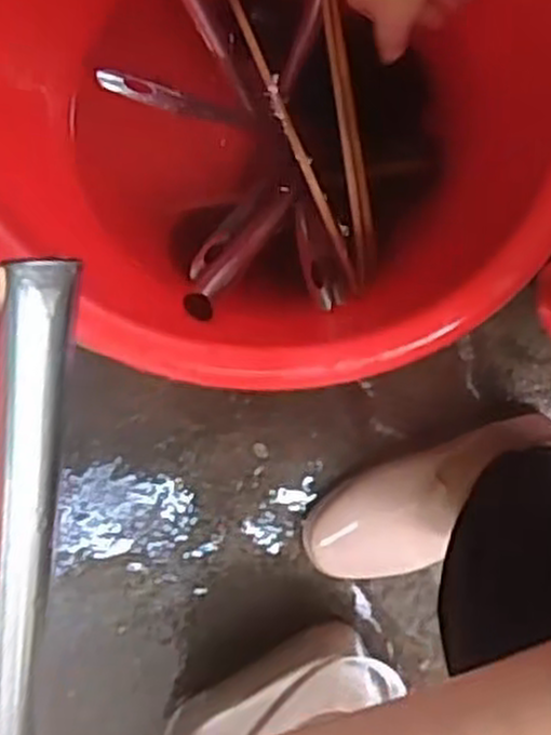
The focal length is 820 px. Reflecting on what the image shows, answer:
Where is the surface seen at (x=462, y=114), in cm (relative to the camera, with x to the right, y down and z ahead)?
(14.6, -19.7, 60.3)

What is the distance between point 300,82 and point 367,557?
407 millimetres

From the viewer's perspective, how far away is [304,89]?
2.225 ft

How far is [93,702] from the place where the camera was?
2.685 feet

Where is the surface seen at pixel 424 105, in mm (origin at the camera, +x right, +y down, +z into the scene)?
(127, -224, 663)

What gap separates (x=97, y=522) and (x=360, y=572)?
23.6 centimetres

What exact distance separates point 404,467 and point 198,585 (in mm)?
216

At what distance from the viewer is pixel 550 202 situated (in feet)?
1.372

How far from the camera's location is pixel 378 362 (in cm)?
43.2

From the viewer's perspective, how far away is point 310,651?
772mm

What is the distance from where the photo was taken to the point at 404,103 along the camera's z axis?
0.666 meters

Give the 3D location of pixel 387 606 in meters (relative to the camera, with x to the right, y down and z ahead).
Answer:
(0.111, 0.214, 0.853)

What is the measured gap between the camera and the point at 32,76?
536 millimetres

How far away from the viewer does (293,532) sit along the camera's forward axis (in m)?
0.785

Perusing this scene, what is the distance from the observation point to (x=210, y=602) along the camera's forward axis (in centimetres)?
80.5
